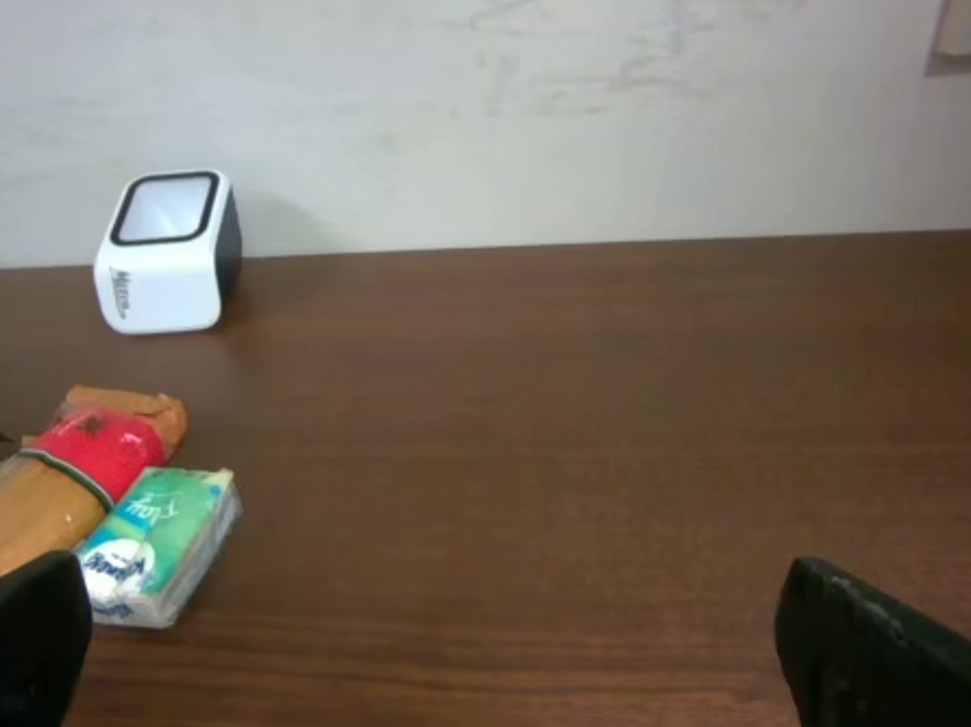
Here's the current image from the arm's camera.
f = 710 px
Q: How far left/right must the TCP travel to sit in line with the teal packet seen at (146,553)? Tell me briefly.
A: 121 millimeters to the left, approximately.
Q: What distance separates the teal packet seen at (146,553) from the camera? Tell me briefly.
A: Close to 299 millimeters.
